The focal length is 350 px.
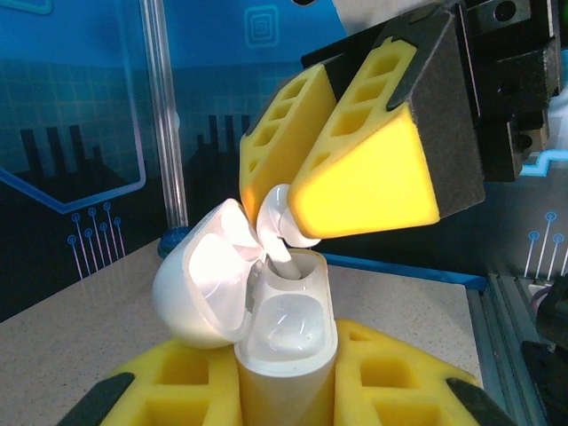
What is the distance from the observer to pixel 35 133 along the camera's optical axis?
0.582 m

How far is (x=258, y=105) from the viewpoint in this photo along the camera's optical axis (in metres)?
0.749

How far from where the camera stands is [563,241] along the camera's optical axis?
0.603m

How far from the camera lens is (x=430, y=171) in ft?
0.291

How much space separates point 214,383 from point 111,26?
0.822 metres

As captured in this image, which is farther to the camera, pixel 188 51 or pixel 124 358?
pixel 188 51

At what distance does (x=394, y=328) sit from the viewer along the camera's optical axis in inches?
20.41

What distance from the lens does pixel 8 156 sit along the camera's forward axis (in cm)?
54.8

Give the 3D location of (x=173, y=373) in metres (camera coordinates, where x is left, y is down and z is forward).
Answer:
(0.022, 0.032, 0.068)

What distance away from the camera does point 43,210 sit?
0.606 metres

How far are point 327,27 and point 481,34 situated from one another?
610mm

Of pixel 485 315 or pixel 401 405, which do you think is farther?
pixel 485 315

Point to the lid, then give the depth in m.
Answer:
[205,284], 0.069 m

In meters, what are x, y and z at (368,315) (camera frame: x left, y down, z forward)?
(-0.136, 0.165, 0.551)

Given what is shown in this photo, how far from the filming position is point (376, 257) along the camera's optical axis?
2.454 feet

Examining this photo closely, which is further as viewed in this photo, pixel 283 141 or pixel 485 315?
pixel 485 315

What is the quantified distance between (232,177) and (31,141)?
1.303 ft

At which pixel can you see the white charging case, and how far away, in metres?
[288,356], 0.064 metres

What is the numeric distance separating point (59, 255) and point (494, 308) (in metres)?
0.779
